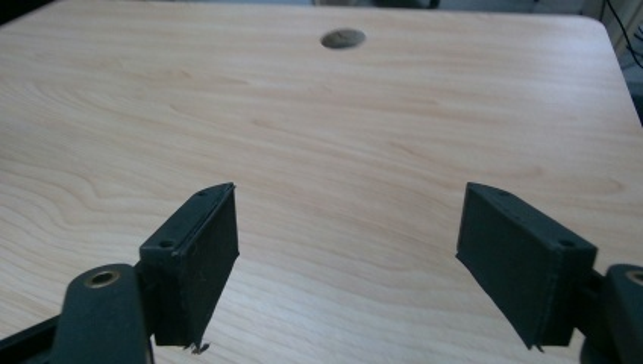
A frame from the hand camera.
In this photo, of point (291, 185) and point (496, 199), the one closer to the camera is point (496, 199).
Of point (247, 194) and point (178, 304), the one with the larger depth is point (247, 194).
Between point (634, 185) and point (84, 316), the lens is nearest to point (84, 316).
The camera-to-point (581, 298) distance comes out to 6.3 centimeters.
